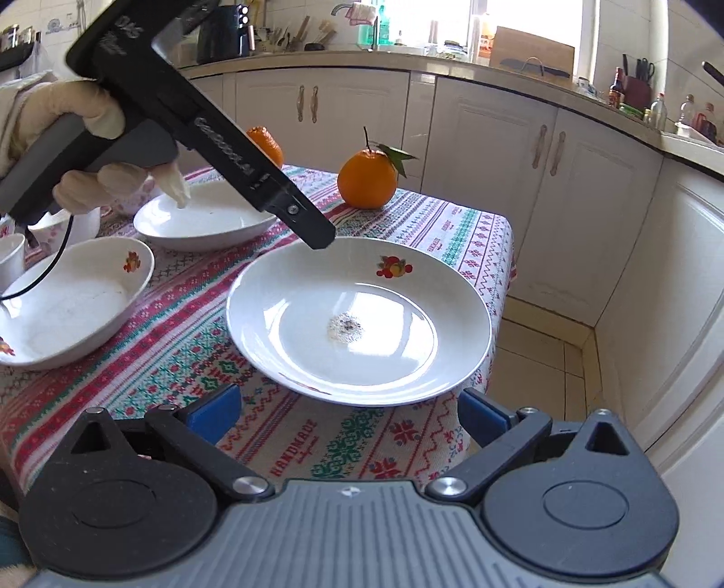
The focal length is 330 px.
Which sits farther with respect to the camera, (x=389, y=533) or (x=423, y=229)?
(x=423, y=229)

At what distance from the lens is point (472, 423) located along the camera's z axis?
0.381 ft

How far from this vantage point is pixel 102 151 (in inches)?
5.17

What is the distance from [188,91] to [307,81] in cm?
117.4

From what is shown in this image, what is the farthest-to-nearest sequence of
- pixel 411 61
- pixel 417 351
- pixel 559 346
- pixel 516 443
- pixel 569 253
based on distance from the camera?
pixel 559 346 > pixel 569 253 > pixel 411 61 > pixel 417 351 > pixel 516 443

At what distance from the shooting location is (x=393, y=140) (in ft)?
3.353

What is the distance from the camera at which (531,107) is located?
0.753 metres

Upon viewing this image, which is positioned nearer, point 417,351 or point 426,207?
point 417,351

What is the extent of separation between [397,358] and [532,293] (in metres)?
1.055

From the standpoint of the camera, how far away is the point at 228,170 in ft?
0.433

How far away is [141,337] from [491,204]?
104.8 centimetres

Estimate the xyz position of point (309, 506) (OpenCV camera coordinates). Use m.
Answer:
(-0.007, 0.032, 0.048)

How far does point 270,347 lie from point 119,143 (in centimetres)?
15.6

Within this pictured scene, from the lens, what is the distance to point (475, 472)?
0.060 m

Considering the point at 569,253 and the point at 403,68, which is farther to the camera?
the point at 569,253

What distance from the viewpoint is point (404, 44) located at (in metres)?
1.208

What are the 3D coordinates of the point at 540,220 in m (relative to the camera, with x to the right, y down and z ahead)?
(0.607, -0.289, 0.933)

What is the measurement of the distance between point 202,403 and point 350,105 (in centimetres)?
117.0

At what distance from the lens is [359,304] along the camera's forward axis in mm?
267

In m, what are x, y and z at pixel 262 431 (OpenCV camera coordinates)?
(-0.050, 0.068, 0.177)

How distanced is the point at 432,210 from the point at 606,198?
75.6 centimetres

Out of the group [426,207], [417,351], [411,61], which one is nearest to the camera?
[417,351]

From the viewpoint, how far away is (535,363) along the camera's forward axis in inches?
39.63
